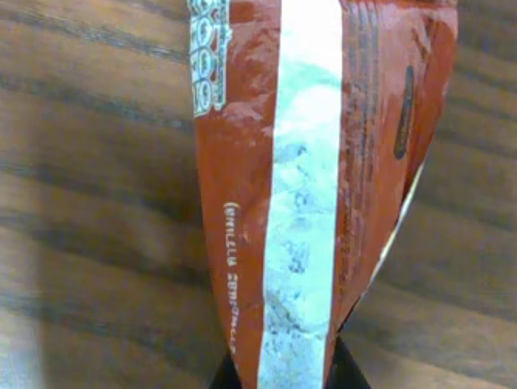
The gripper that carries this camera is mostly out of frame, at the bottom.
[INFO] fingertip-to-red wrapper lateral offset: Right 7 mm.
[INFO] distance camera to the red wrapper: 70 mm.
